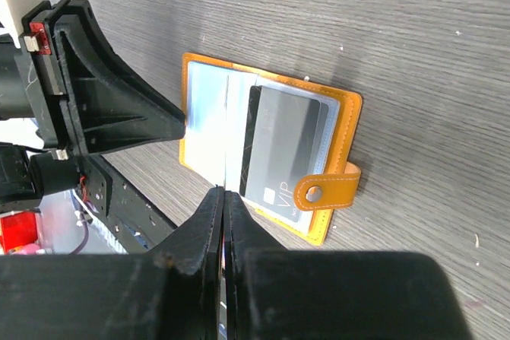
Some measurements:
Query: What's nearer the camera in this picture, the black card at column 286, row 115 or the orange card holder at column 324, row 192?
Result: orange card holder
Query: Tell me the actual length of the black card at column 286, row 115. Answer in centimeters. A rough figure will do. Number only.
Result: 8
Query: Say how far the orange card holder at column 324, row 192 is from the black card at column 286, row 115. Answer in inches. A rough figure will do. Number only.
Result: 2
